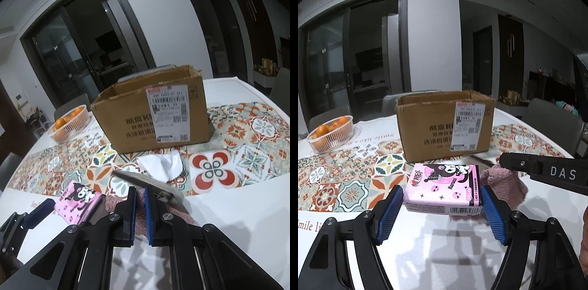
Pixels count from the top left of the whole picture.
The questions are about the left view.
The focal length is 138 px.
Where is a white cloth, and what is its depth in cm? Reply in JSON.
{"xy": [160, 164], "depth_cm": 27.0}
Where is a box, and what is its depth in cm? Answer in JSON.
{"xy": [153, 116], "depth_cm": 26.4}
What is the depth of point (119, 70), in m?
2.984
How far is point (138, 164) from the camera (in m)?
0.314
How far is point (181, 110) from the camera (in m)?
0.242
